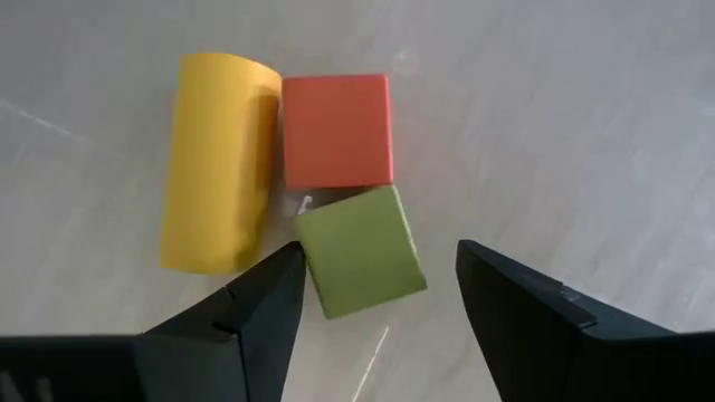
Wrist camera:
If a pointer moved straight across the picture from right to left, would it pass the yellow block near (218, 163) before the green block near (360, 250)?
no
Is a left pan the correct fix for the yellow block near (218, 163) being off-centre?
yes
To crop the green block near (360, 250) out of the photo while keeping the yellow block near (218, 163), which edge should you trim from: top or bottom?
bottom
